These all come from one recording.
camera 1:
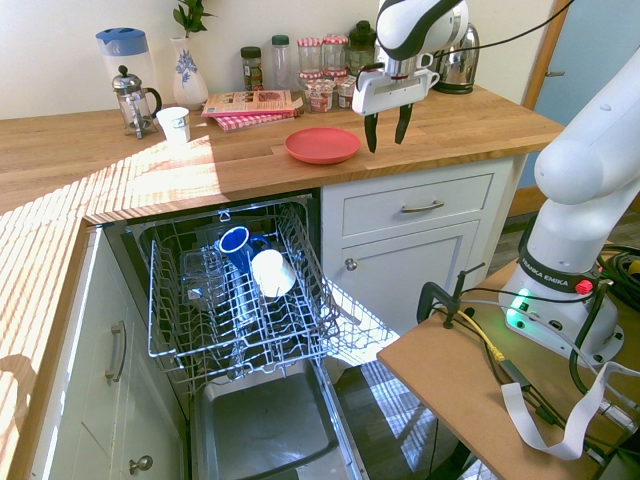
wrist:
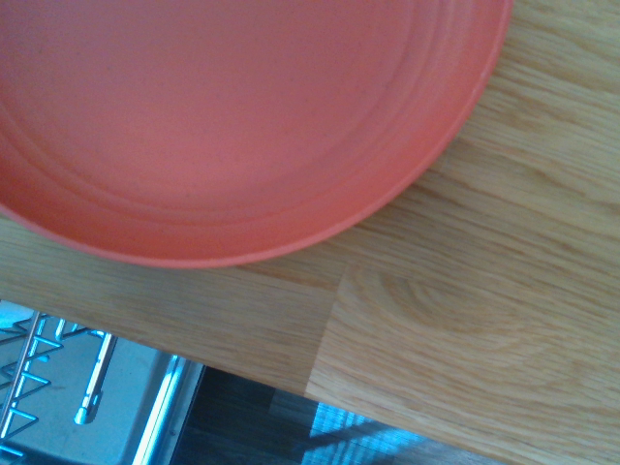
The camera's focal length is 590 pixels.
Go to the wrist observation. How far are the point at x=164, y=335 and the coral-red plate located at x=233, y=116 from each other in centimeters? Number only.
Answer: 9.8
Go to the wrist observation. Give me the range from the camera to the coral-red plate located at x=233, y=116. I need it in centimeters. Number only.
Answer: 23.6
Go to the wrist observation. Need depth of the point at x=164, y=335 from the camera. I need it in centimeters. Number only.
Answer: 25.3
